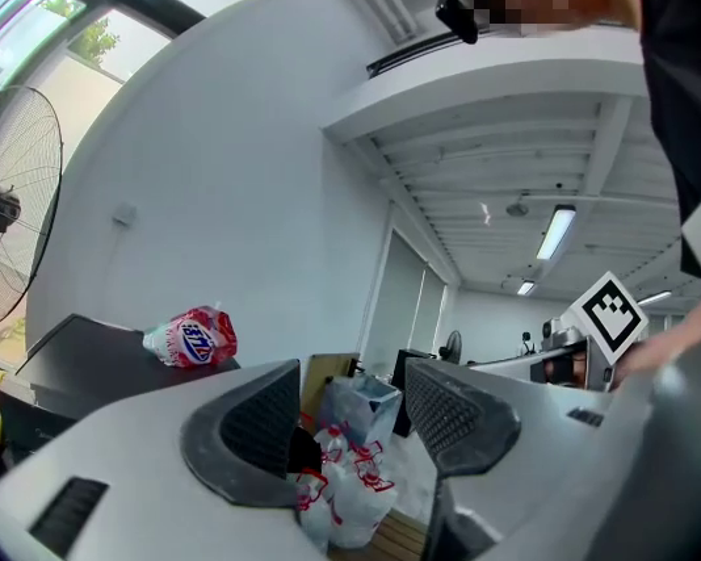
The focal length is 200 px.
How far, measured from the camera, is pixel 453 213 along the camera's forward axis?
243.4 centimetres

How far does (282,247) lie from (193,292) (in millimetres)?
588

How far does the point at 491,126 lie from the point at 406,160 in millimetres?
889

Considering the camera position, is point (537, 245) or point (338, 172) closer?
point (338, 172)

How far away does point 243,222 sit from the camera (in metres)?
1.016

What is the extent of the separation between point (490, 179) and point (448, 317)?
412.0 cm

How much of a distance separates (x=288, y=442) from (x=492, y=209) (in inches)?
109.40

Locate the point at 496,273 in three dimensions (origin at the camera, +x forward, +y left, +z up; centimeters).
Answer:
(392.2, -335.6, 11.2)

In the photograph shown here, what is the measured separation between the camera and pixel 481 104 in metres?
0.931

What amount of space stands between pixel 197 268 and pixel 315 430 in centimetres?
161.1

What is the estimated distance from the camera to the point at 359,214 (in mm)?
1776

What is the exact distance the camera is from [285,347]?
132.3 cm

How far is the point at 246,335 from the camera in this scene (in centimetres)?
110.2

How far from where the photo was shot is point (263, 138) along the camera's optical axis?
992 mm

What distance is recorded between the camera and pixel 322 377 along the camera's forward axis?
158.6cm

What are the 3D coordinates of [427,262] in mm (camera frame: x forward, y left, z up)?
(3624, -1471, 343)

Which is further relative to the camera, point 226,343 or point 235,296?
point 235,296

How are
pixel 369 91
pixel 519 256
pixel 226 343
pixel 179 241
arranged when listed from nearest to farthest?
pixel 226 343, pixel 179 241, pixel 369 91, pixel 519 256

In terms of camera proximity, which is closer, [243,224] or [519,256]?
[243,224]

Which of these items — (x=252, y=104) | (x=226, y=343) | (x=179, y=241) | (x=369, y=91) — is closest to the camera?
(x=226, y=343)

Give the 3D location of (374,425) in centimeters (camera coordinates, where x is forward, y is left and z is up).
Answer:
(129.4, -17.5, -107.5)

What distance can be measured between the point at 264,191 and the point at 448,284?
16.452 feet

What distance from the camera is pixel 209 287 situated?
92.1 centimetres
